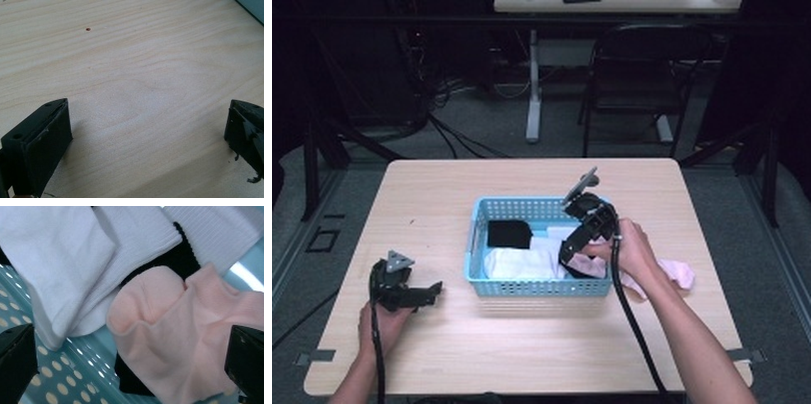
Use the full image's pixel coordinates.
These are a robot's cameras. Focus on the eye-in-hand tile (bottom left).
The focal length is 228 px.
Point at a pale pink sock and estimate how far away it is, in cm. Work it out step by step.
Location: (187, 336)
Opposite edges: (133, 371), (240, 291)
Apparent span = √((240 − 133)² + (371 − 291)²) = 134 px
True span ≈ 9.2 cm
Distance = focal length × true span ÷ apparent span = 228 × 9.2 ÷ 134 = 15.7 cm
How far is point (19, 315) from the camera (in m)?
0.175
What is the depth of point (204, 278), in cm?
14.8
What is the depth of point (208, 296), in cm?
15.2
